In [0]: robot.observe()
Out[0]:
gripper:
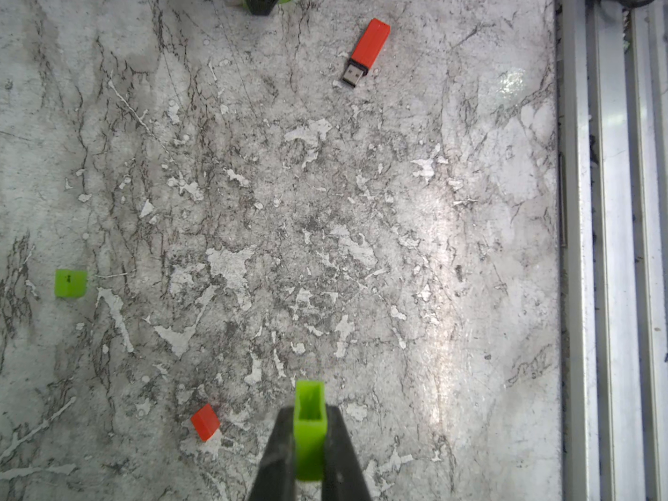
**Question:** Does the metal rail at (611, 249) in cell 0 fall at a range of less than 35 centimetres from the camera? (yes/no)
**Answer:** Yes.

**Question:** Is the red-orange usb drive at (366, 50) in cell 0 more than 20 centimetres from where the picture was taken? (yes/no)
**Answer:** Yes.

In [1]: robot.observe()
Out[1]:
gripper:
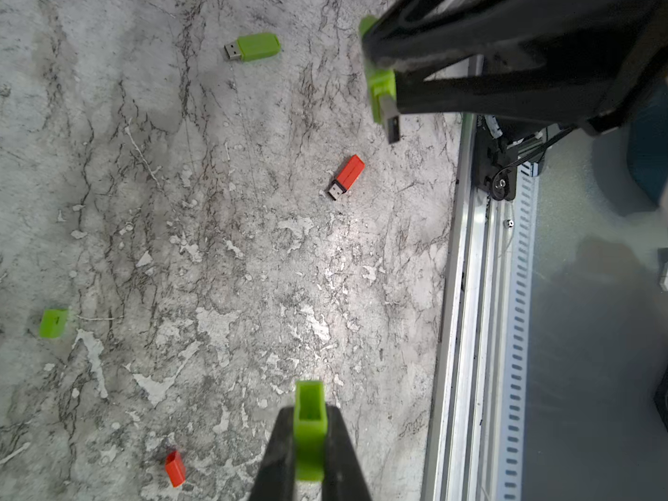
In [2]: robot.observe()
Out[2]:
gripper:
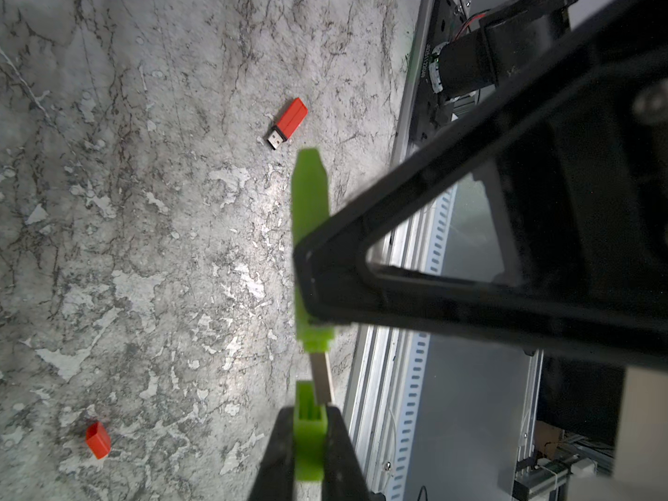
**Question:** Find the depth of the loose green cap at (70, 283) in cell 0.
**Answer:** Looks like 18.7 centimetres.

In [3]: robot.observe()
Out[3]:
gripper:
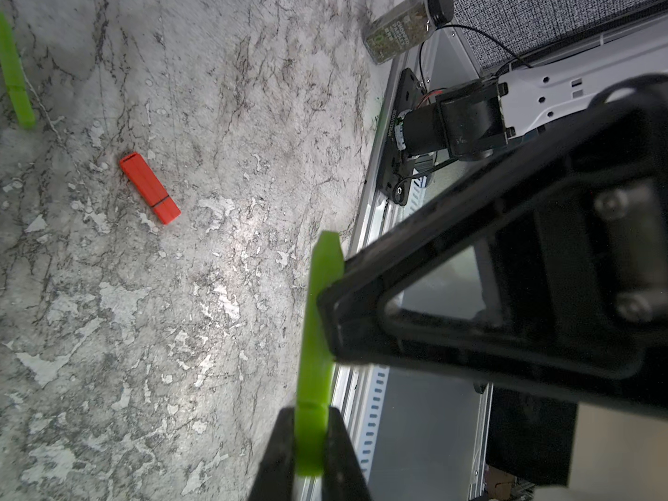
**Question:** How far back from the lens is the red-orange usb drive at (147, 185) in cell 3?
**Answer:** It's roughly 23.0 centimetres from the lens.

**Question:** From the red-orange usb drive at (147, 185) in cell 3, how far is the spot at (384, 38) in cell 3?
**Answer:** Close to 35.5 centimetres.

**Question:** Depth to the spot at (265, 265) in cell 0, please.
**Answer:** 21.7 centimetres from the camera.

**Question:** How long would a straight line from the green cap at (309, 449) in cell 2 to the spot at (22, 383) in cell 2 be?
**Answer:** 21.0 centimetres

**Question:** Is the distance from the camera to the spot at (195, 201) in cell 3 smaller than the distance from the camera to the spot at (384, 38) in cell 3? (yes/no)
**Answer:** Yes.

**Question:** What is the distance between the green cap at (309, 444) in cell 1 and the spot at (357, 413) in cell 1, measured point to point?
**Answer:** It comes to 23.8 centimetres.

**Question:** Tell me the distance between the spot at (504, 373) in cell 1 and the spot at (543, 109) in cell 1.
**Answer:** 34.3 centimetres

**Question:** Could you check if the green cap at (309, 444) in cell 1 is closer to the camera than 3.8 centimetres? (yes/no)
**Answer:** No.

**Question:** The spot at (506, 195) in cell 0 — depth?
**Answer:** Its depth is about 24.1 centimetres.

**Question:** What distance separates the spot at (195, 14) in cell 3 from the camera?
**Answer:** It's about 26.2 centimetres away.

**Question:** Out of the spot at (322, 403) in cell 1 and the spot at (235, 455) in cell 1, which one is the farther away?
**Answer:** My answer is the spot at (235, 455) in cell 1.

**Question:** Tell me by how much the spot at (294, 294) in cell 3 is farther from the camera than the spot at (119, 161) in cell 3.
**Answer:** Just about 12.6 centimetres.

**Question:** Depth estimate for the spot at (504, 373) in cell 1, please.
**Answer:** About 38.7 centimetres.

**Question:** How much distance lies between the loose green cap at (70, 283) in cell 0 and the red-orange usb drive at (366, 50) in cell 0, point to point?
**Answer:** 25.7 centimetres

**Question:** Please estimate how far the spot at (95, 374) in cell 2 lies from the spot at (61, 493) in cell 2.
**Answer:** I'd say 7.2 centimetres.

